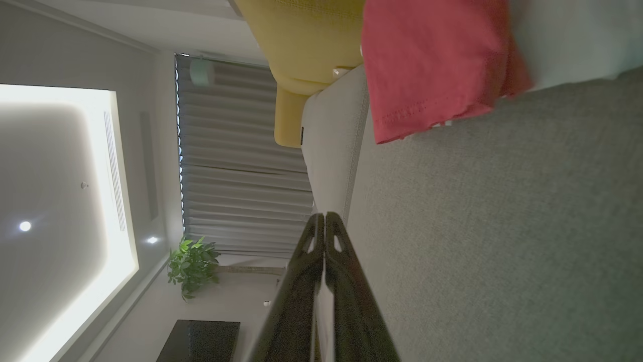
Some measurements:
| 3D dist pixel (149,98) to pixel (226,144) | 43.4 in. |
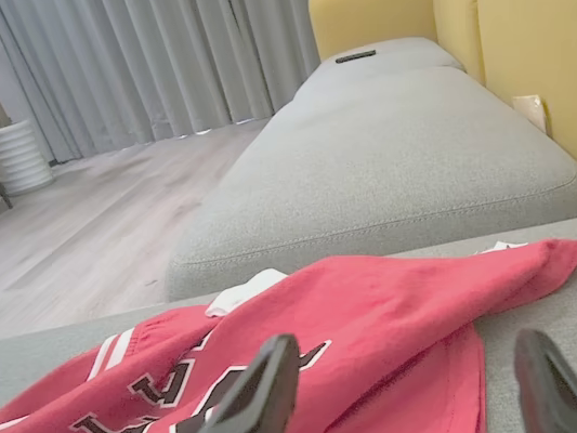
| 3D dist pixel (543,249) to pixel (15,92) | 166.3 in. |
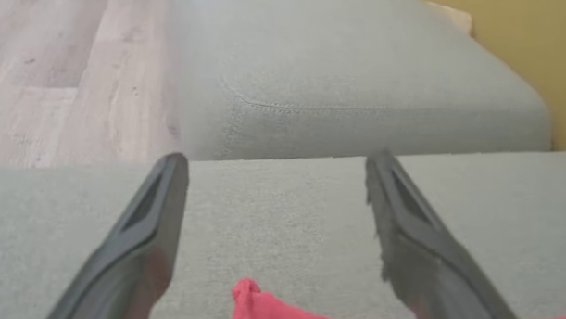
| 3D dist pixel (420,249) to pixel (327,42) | 25.8 in. |
